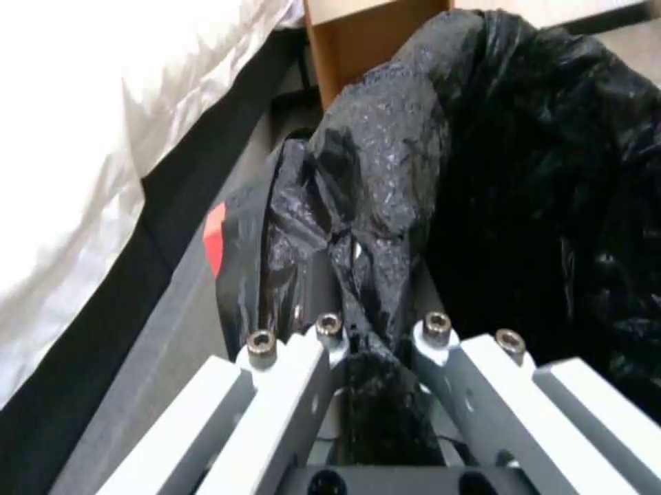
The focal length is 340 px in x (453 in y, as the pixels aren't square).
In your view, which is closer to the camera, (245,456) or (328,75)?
(245,456)

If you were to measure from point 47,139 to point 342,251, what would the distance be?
28.6 centimetres

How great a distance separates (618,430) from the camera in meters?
0.06

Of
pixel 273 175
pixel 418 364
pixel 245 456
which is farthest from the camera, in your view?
pixel 273 175

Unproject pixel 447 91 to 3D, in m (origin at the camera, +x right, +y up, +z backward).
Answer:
(0.047, 0.046, -0.133)

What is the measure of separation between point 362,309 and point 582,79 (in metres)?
0.15

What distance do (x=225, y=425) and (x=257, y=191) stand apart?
0.08 metres

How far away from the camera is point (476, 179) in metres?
0.18

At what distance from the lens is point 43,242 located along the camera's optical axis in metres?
0.26

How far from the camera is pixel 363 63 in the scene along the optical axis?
1255 millimetres

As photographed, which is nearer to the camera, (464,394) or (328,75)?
(464,394)

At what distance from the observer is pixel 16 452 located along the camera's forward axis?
277mm

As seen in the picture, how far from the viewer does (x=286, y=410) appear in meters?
0.07

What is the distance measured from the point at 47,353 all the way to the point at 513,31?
15.62 inches

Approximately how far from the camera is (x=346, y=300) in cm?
10.3

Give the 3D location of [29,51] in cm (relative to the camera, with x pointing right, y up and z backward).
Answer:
(-23.5, 11.5, -26.1)

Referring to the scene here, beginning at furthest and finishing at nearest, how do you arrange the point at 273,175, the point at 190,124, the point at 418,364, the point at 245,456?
the point at 190,124 > the point at 273,175 > the point at 418,364 > the point at 245,456

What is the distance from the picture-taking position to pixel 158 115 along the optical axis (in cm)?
40.5

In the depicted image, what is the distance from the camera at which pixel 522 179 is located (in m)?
0.18

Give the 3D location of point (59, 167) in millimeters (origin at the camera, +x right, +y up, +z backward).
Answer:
(-223, 49, -275)

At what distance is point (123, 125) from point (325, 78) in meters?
0.78

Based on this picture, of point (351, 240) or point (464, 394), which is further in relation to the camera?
point (351, 240)

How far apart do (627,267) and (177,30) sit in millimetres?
500
